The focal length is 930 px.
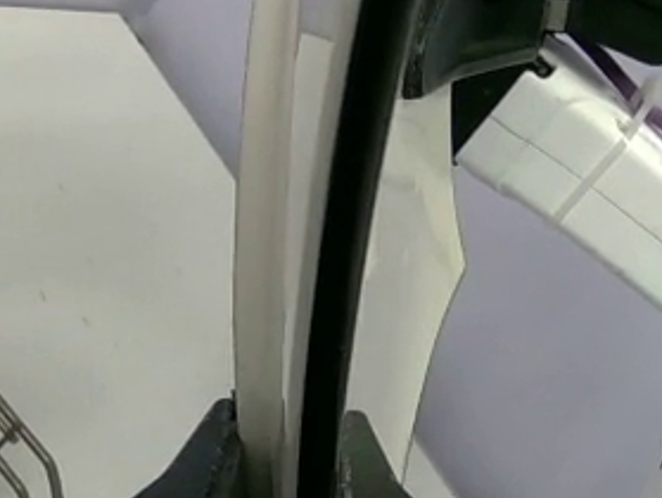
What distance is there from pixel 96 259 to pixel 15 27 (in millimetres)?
263

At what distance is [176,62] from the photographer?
3.380ft

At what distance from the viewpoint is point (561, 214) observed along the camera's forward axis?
0.387 m

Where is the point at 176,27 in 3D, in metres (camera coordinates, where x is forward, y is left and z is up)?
(1.023, 0.167, 0.238)

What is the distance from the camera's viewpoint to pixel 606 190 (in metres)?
0.378

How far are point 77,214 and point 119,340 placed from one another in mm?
122

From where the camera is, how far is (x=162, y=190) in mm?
863

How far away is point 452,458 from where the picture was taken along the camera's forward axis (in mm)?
926

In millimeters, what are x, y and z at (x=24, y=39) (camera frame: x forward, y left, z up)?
(871, 283, 193)

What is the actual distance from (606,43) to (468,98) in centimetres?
5.5

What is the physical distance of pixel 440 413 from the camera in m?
0.924

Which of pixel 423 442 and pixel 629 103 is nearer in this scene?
pixel 629 103

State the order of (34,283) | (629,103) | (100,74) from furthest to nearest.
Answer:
(100,74), (34,283), (629,103)

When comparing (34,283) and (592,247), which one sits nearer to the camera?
(592,247)

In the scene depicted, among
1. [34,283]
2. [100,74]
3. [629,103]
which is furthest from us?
[100,74]

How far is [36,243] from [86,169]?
4.42 inches

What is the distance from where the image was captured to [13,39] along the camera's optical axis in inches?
33.87

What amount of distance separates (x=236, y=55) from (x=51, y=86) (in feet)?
0.695

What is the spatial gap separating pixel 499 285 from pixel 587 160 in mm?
498

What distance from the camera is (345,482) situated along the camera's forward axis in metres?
0.106

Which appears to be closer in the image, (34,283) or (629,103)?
(629,103)

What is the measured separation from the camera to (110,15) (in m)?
0.985

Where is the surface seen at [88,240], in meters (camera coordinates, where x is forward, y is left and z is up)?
(0.763, 0.198, 0.006)
